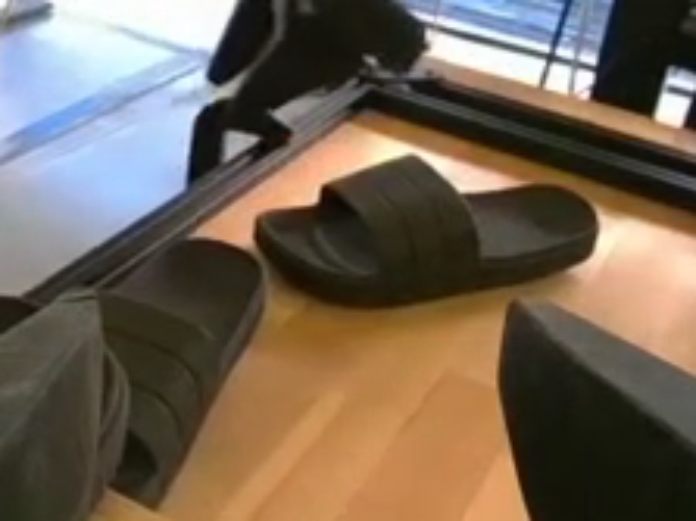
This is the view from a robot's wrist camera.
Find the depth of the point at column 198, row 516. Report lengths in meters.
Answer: 0.462 m.
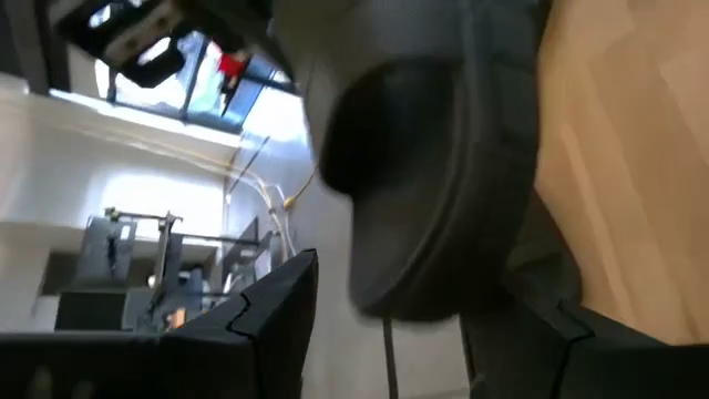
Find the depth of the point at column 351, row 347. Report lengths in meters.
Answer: 2.094 m.
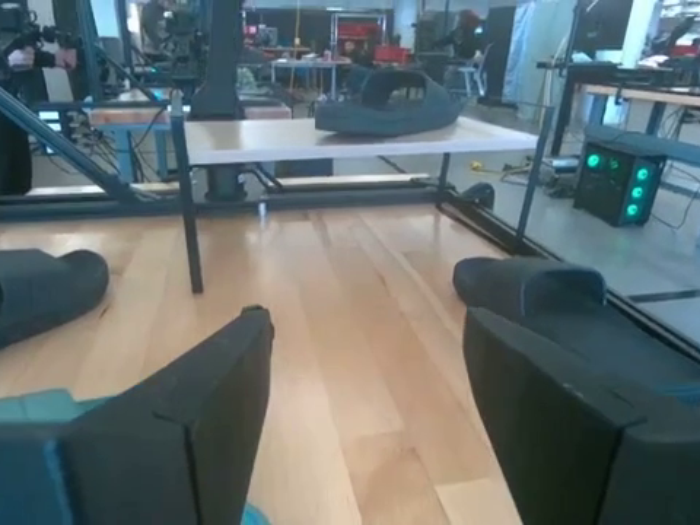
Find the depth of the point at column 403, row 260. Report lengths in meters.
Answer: 0.582 m.
